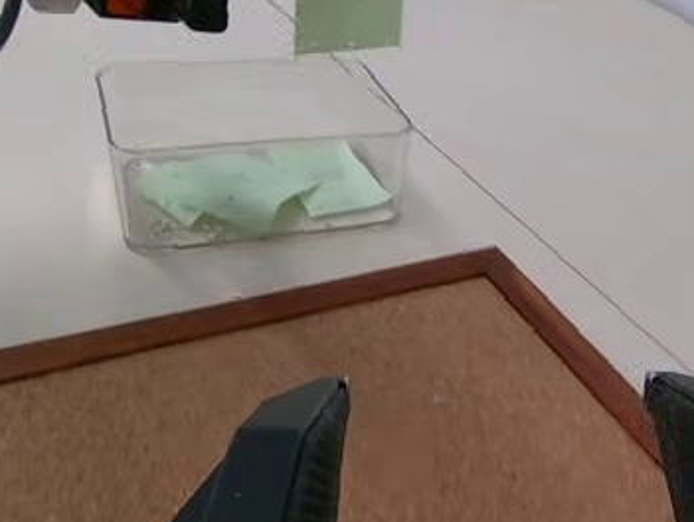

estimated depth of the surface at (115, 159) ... 36.4 cm
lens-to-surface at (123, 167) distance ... 36.8 cm
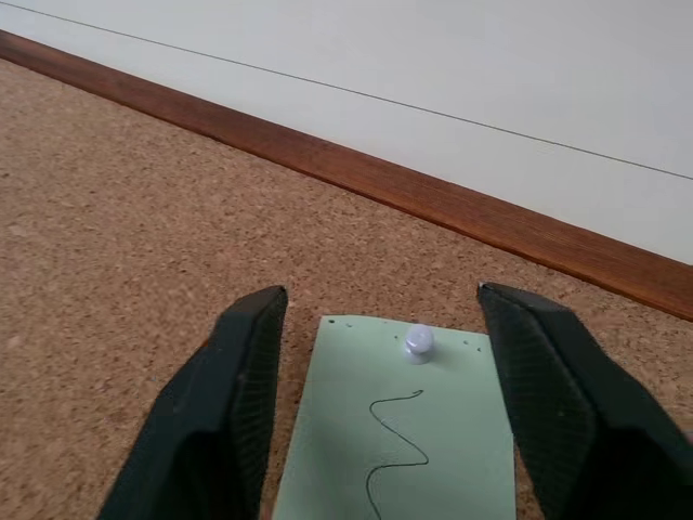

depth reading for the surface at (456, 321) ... 11.7 cm
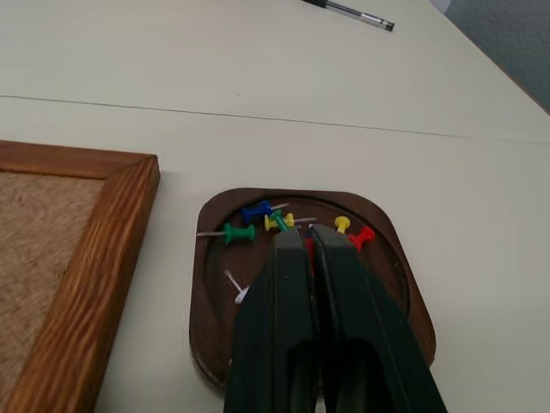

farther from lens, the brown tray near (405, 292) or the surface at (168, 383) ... the brown tray near (405, 292)
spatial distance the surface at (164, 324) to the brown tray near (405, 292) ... 9.6 cm
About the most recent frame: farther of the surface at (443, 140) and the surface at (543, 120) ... the surface at (543, 120)
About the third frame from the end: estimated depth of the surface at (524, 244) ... 41.9 cm
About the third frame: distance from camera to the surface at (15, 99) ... 20.3 cm
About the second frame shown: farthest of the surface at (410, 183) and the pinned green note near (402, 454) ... the surface at (410, 183)
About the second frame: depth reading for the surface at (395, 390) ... 10.5 cm
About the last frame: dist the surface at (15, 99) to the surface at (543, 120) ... 39.7 cm
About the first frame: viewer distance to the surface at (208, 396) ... 29.8 cm
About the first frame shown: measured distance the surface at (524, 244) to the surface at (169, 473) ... 23.5 cm
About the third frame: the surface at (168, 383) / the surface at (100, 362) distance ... 2.2 cm
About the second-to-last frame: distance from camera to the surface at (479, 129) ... 18.6 cm
